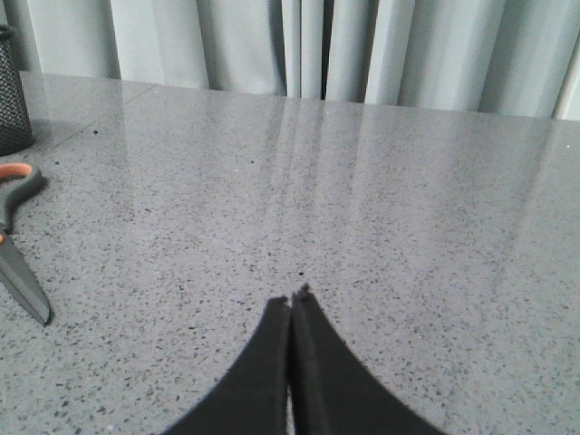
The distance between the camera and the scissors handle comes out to 32 centimeters.
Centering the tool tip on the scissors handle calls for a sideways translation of 19 centimeters left.
